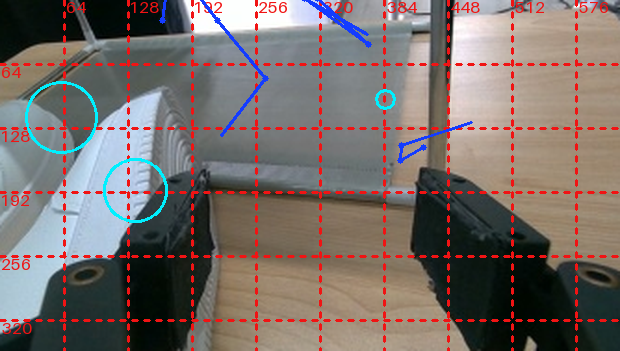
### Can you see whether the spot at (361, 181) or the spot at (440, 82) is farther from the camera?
spot at (361, 181)

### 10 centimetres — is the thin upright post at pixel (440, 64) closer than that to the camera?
no

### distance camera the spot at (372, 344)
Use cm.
20.4

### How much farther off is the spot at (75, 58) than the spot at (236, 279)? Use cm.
29.2

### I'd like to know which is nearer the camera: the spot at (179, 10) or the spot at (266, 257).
spot at (266, 257)

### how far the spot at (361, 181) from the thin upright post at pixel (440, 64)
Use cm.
10.6

